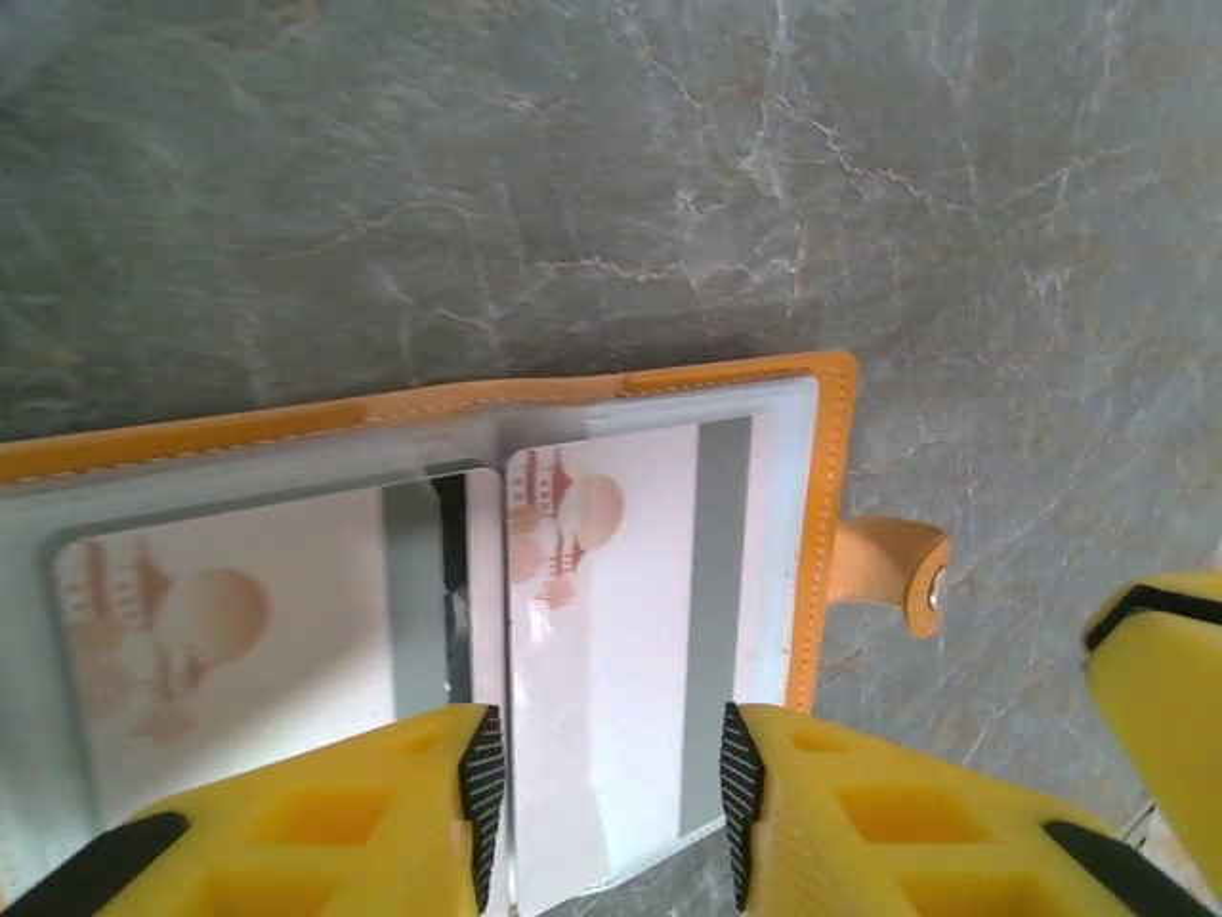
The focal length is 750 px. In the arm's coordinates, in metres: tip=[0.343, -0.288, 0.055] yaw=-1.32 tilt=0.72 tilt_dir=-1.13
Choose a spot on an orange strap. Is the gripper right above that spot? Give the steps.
Orange strap: pixel (894, 574)
Spot straight below the gripper: (487, 643)
Gap right in the image ≈ 0.088 m
Gap up in the image ≈ -0.012 m (measured in the arm's xy plane; from this camera angle, the point appears above the landing spot)
Image right, in the arm's axes = (cos(yaw), sin(yaw)) = (cos(-1.32), sin(-1.32)) = (0.248, -0.969)
Image up, in the arm's axes = (-sin(yaw), cos(yaw)) = (0.969, 0.248)
Move = gap right × image right + gap up × image up = 0.088 × (0.248, -0.969) + (-0.012) × (0.969, 0.248) = (0.010, -0.088) m
New position = tip + move = (0.343, -0.288) + (0.010, -0.088) = (0.353, -0.376) m
Length of the move = √(0.010² + (-0.088)²) = 0.089 m
Lined up (within 0.02 m)? 0.089 ≥ 0.02, so no
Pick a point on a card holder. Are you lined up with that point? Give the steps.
Card holder: pixel (827, 514)
Spot straight below the gripper: (487, 643)
Gap right in the image ≈ 0.084 m
Gap up in the image ≈ -0.002 m
Image right, in the arm's axes = (cos(yaw), sin(yaw)) = (cos(-1.32), sin(-1.32)) = (0.248, -0.969)
Image up, in the arm's axes = (-sin(yaw), cos(yaw)) = (0.969, 0.248)
Move = gap right × image right + gap up × image up = 0.084 × (0.248, -0.969) + (-0.002) × (0.969, 0.248) = (0.019, -0.082) m
New position = tip + move = (0.343, -0.288) + (0.019, -0.082) = (0.362, -0.370) m
Length of the move = √(0.019² + (-0.082)²) = 0.084 m
Lined up (within 0.02 m)? 0.084 ≥ 0.02, so no
